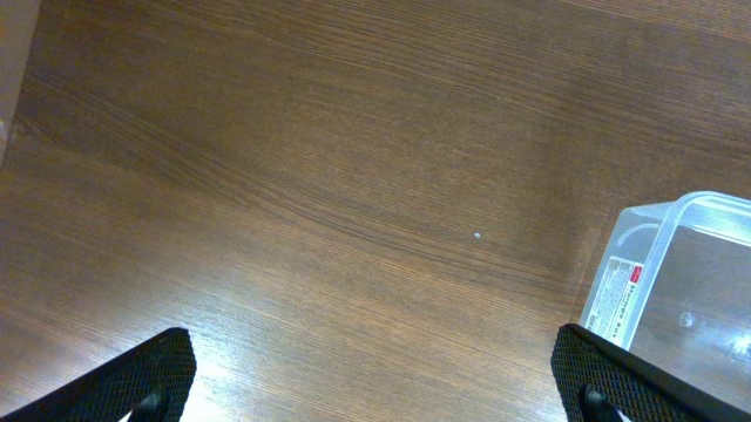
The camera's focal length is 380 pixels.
Input: After a 37 centimetres push forward along its pointing axis, is the end effector still shy of the container near 669,300? Reply YES or NO.
Output: NO.
Input: Is the container near 669,300 left or right of the gripper, and by how much? Round it. Spell it out.
Output: Right twenty-six centimetres.
